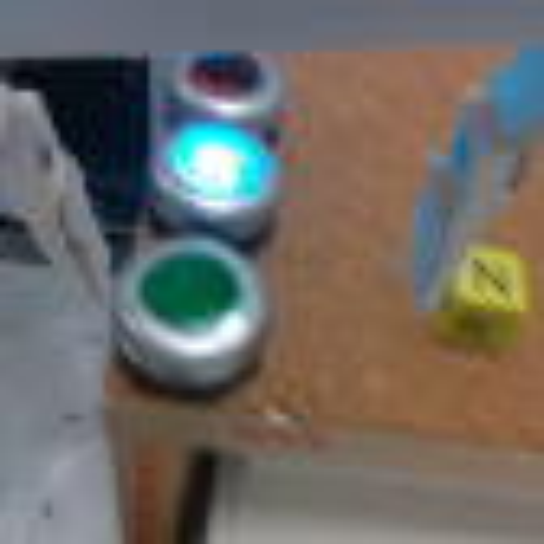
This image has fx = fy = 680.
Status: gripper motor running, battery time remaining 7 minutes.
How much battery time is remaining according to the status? 7 minutes.
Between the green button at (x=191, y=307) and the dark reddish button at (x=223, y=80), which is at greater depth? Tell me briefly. I think the dark reddish button.
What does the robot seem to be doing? It seems to be reaching over the surface, perhaps to press a button or pick up the lettered block.
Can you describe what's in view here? Three round, silver-rimmed buttons with coloured tops stand in a row along the left side of a brown surface, and one of them is glowing. A yellow block with black letters on it sits on the right. Two gripper fingers reach into the picture from either side.
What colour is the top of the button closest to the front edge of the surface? Green.
